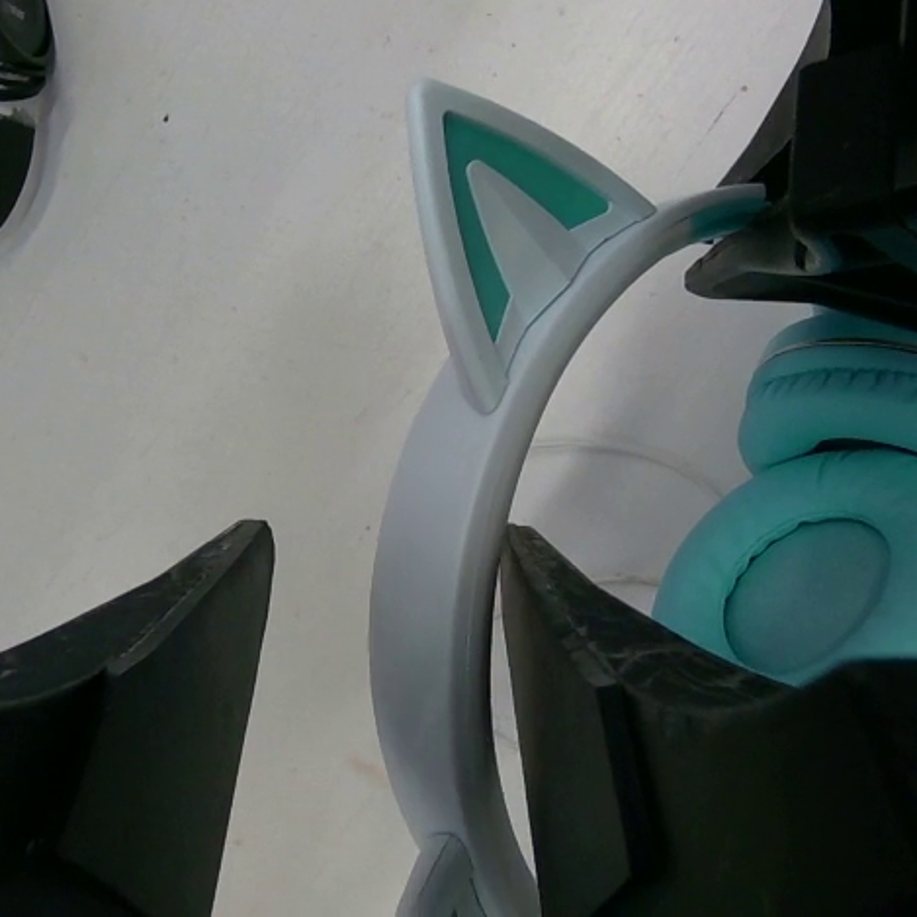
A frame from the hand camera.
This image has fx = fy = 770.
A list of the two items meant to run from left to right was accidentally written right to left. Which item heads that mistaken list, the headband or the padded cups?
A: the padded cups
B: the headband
A
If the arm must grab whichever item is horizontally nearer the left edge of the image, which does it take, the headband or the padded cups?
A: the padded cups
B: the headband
B
